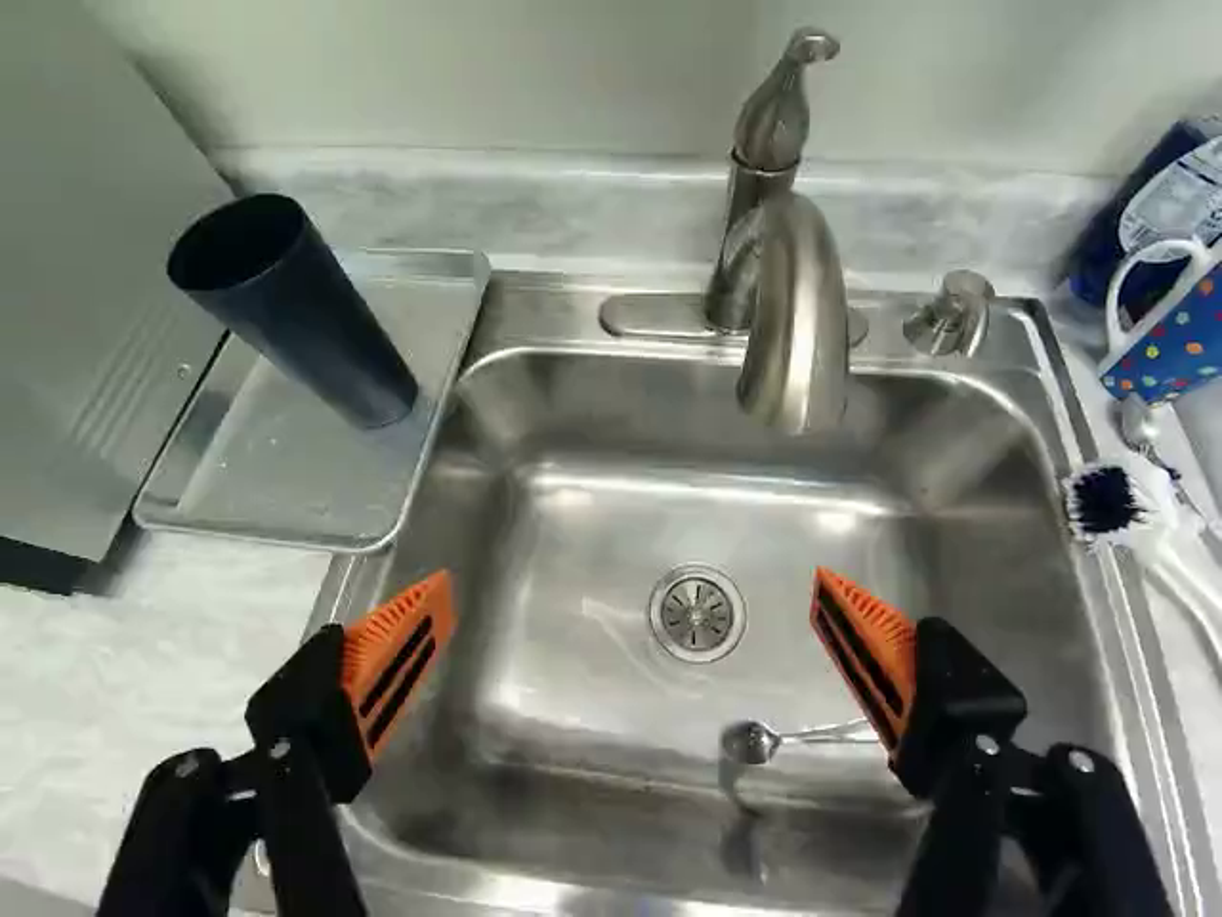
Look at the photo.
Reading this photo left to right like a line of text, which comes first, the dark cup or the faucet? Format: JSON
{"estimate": "the dark cup"}
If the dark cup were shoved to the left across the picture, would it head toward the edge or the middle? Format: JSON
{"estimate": "the edge"}
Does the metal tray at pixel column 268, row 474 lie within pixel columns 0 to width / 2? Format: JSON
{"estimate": "yes"}
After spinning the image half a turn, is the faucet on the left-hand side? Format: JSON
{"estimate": "yes"}
